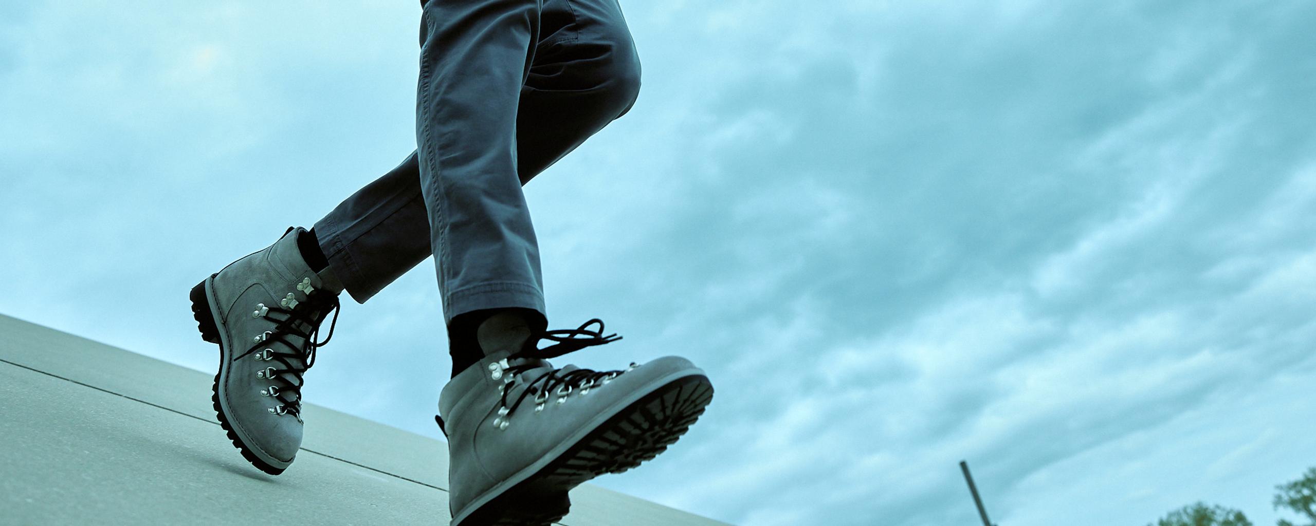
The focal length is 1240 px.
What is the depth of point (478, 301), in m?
1.249
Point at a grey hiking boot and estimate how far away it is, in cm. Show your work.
Location: (264, 346)
Edge pixels: (257, 467), (283, 233)
Size in pixels = √((283 - 257)² + (467 - 233)²) = 235 px
Actual size ≈ 29.5 cm
Distance from the camera = focal length · actual size / size in pixels = 1240 · 29.5 / 235 = 155.7 cm
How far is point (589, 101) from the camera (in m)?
1.643
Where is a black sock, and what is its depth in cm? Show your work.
Location: (469, 338)
Edge pixels: (448, 349), (537, 311)
Size in pixels = √((537 - 448)² + (349 - 311)²) = 97 px
Actual size ≈ 10.1 cm
Distance from the camera = focal length · actual size / size in pixels = 1240 · 10.1 / 97 = 129.1 cm
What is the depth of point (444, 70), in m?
1.395
